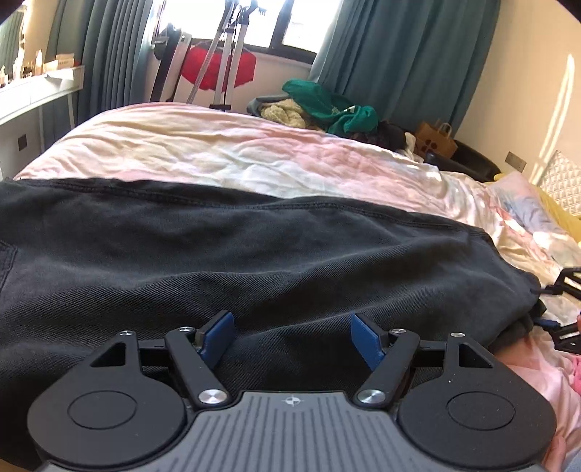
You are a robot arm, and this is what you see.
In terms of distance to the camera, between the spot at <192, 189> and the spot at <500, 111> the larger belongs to the spot at <500, 111>.
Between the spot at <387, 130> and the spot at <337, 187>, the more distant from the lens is the spot at <387, 130>.
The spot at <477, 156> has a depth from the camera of 152 centimetres.
